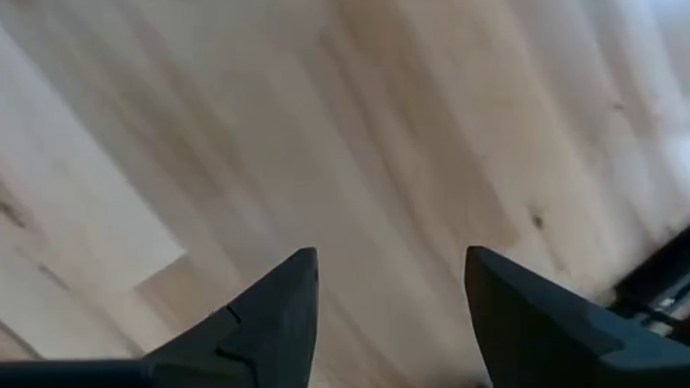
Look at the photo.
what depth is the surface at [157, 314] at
Approximately 24.1 cm.
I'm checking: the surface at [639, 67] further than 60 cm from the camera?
no
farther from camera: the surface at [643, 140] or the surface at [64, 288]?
It's the surface at [643, 140].
